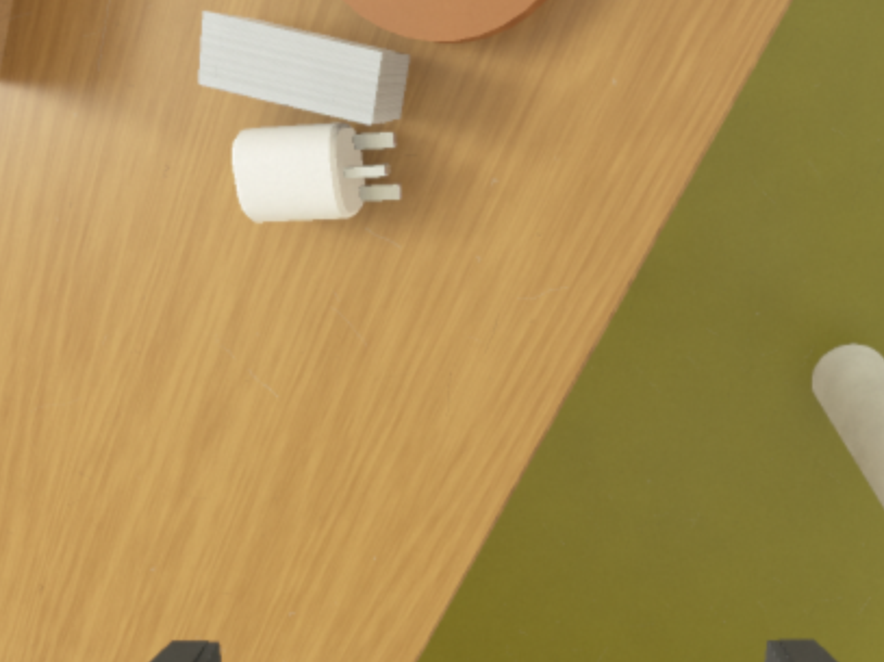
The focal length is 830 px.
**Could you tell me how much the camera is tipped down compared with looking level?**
70°

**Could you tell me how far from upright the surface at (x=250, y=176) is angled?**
89°

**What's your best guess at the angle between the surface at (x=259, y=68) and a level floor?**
0°

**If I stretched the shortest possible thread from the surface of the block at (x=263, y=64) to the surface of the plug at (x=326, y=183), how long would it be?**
5 mm

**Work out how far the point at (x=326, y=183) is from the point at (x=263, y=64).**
50 mm

